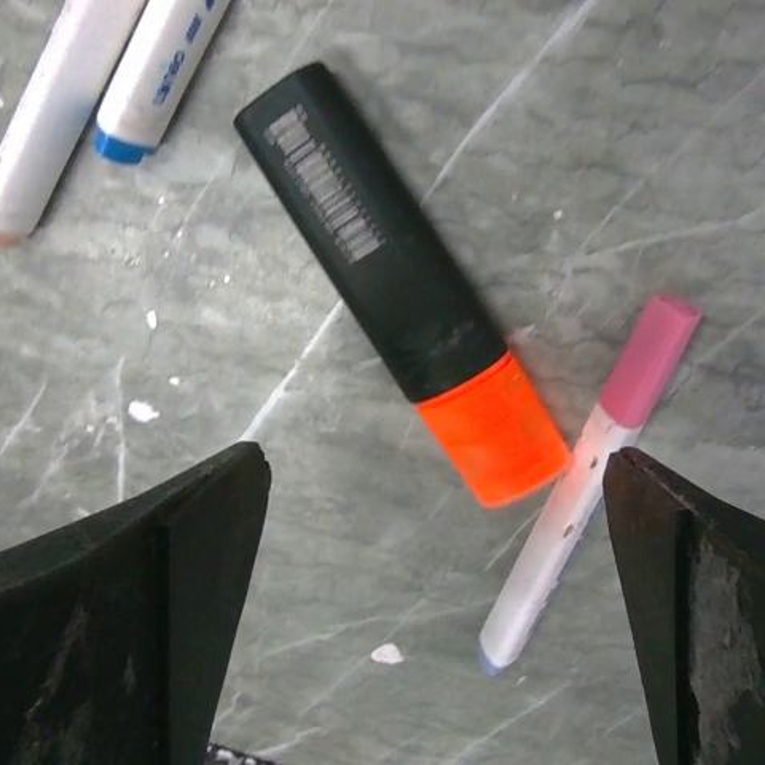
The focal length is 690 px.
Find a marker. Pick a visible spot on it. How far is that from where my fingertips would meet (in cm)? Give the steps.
Where the fingertips would meet: at (433, 466), depth ≈ 14.9 cm
Marker: at (380, 251), depth ≈ 14.7 cm
Forward = object depth − fingertip depth = 14.7 − 14.9 = -0.2 cm
Right of the fingertips ≈ -1.1 cm
Down from the fingertips ≈ -4.6 cm
Total distance = √(forward² + right² + down²) = √((-0.2)² + (-1.1)² + (-4.6)²) = 4.7 cm
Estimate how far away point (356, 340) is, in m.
0.173
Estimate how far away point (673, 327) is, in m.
0.153
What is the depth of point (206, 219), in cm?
16.4
